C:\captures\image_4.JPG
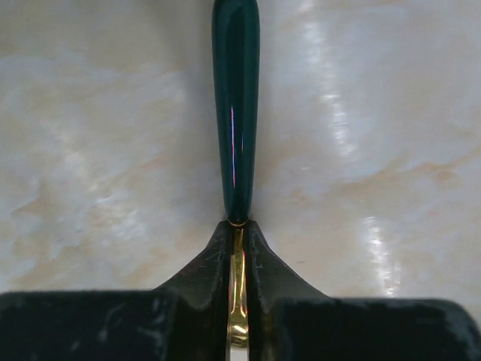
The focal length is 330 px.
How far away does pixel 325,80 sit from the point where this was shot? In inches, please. 4.8 in
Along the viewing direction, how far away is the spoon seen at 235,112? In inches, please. 4.7 in
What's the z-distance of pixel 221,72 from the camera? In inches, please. 4.5 in
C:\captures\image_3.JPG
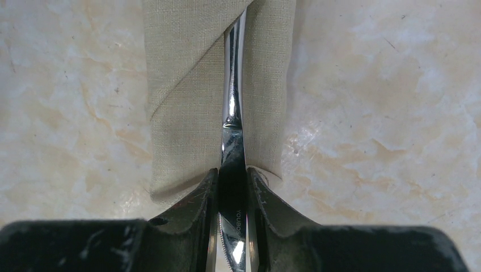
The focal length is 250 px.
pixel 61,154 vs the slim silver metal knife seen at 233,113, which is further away pixel 61,154
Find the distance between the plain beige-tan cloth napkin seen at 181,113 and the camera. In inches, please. 6.0 in
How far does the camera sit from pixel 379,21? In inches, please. 5.8 in
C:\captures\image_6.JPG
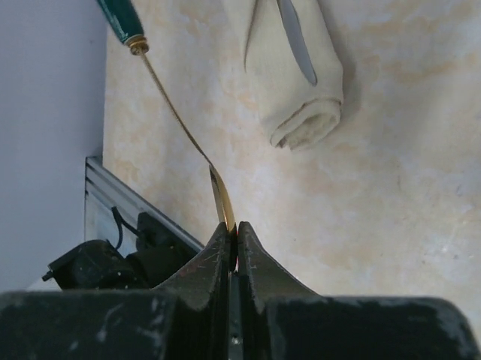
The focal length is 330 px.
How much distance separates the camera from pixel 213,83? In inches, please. 14.3 in
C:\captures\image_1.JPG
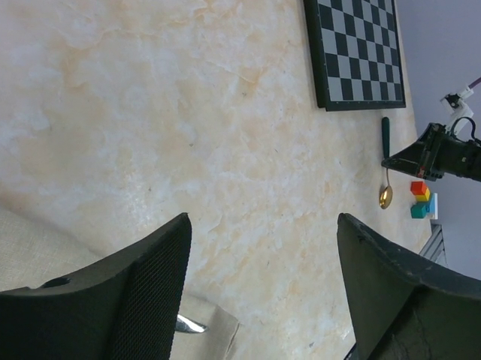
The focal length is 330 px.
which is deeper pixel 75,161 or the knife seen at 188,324 the knife seen at 188,324
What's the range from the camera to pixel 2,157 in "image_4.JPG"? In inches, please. 5.3 in
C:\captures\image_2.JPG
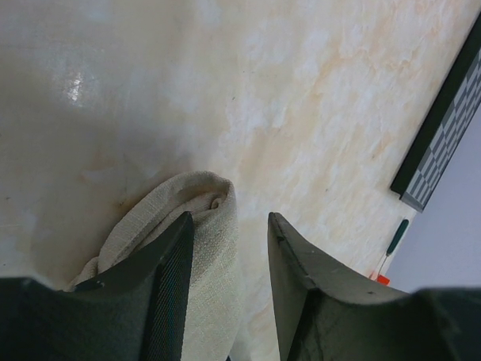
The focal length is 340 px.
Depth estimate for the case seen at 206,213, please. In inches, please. 6.1 in
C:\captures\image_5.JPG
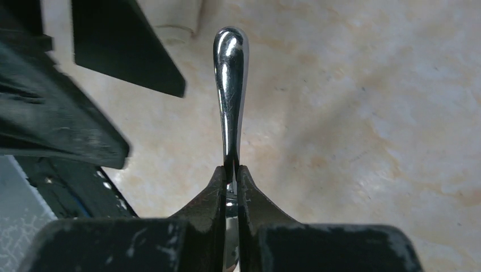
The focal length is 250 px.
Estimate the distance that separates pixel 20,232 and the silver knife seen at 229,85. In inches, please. 18.2 in
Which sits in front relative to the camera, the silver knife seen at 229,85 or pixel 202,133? the silver knife seen at 229,85
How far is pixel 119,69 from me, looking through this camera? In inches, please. 6.4 in
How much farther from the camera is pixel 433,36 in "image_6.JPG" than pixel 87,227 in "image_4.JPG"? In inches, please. 2.4 in
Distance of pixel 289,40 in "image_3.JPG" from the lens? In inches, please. 5.6 in
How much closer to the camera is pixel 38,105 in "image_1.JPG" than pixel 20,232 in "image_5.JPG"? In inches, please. 5.2 in
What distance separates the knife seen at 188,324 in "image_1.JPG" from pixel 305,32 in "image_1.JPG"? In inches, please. 16.5 in
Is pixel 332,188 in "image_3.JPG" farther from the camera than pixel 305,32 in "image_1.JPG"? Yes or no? no
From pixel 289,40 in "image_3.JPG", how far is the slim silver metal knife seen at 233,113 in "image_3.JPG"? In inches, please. 2.1 in
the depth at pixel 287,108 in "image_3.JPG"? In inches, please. 6.6 in
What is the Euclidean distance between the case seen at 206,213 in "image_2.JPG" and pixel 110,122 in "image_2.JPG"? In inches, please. 2.3 in
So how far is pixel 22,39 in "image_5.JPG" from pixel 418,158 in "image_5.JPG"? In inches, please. 9.5 in
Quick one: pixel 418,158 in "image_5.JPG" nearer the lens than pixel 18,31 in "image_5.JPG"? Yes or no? no
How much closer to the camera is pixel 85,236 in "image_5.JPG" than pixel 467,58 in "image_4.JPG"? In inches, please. 3.3 in
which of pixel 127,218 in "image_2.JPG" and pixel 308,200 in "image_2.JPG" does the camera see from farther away pixel 308,200 in "image_2.JPG"
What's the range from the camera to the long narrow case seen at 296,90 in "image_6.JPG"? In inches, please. 10.6 in
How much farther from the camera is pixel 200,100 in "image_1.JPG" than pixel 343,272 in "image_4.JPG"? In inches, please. 7.1 in
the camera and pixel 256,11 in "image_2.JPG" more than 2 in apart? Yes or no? yes
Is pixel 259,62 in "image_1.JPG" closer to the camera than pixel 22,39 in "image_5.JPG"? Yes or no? no
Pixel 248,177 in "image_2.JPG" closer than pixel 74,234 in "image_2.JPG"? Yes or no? no
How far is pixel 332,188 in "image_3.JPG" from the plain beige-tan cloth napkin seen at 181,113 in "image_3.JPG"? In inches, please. 4.9 in
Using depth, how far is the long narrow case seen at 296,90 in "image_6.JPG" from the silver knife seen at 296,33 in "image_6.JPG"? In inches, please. 1.8 in
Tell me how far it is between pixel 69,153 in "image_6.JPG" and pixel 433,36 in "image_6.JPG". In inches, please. 23.4 in
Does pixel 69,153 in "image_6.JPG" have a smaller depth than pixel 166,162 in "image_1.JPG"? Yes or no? no
